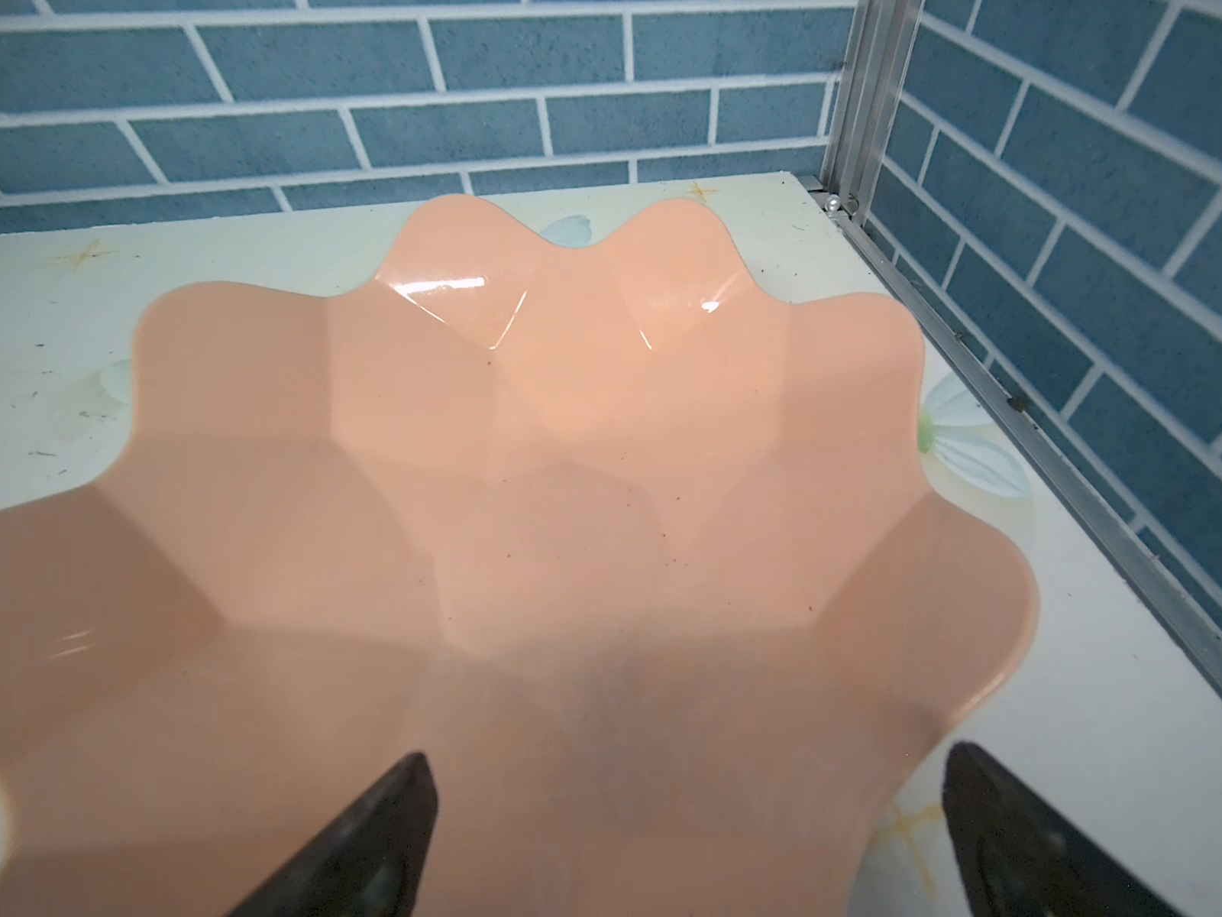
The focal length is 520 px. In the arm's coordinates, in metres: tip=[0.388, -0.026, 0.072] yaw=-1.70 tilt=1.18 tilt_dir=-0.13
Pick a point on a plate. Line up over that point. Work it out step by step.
Plate: pixel (572, 490)
Where the gripper would land: (674, 835)
Error right in the picture ≈ -0.042 m
Error up in the picture ≈ 0.111 m
Picture right, in the arm's axes = (cos(yaw), sin(yaw)) = (cos(-1.70), sin(-1.70)) = (-0.129, -0.992)
Picture up, in the arm's axes = (-sin(yaw), cos(yaw)) = (0.992, -0.129)
Move = error right · picture right + error up · picture up = -0.042 · (-0.129, -0.992) + 0.111 · (0.992, -0.129) = (0.116, 0.027) m
New position = tip + move = (0.388, -0.026) + (0.116, 0.027) = (0.504, 0.001) m
Distance to move = √(0.116² + 0.027²) = 0.119 m
Already lined up (within 0.02 m)? 0.119 ≥ 0.02, so no
